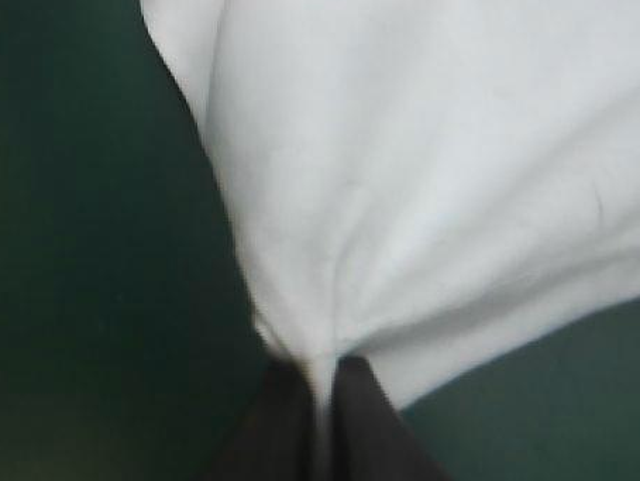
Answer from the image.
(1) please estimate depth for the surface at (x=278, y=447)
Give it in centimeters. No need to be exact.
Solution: 9
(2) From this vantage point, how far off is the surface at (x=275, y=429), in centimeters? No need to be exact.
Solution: 9
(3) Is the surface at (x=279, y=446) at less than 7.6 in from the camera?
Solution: yes
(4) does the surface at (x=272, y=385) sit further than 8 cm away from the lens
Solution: yes
